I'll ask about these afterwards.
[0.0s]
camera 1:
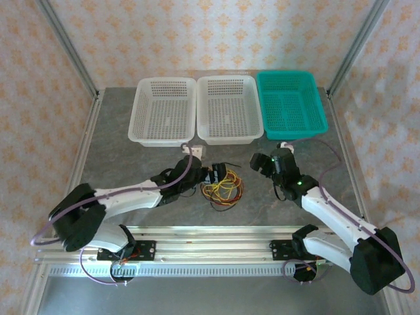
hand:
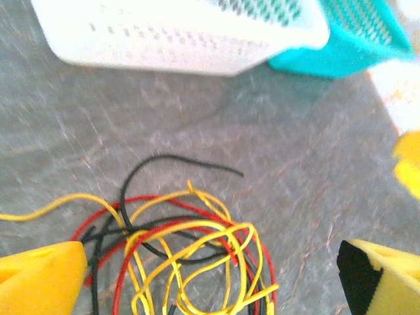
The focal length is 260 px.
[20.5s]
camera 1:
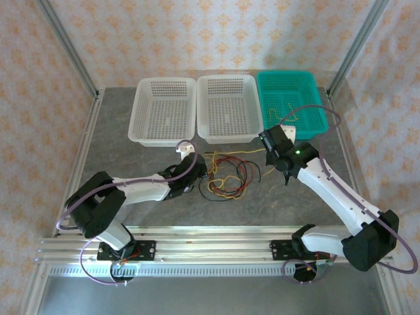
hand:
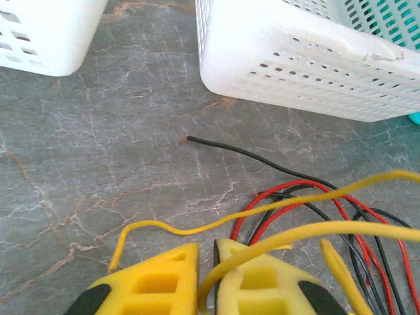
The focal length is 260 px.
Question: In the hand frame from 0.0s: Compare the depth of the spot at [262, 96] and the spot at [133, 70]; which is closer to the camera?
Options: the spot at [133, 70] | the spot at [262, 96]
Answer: the spot at [133, 70]

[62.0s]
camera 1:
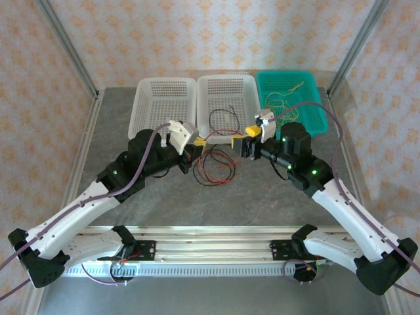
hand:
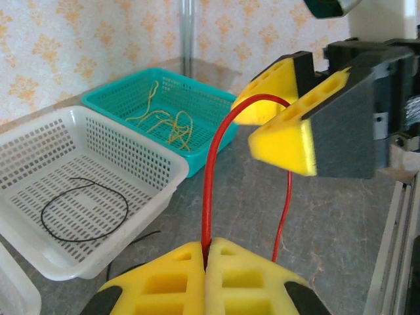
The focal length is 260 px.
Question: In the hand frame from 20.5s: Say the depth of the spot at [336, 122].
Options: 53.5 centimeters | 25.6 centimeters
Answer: 25.6 centimeters

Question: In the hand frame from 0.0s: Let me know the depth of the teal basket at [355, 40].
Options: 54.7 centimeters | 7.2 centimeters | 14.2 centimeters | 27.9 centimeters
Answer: 27.9 centimeters

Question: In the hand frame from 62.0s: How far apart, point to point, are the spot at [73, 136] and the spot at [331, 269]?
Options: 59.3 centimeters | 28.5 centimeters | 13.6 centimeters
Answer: 59.3 centimeters

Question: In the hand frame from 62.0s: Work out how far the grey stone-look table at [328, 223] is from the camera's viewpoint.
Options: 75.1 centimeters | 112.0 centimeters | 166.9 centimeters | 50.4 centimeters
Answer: 50.4 centimeters

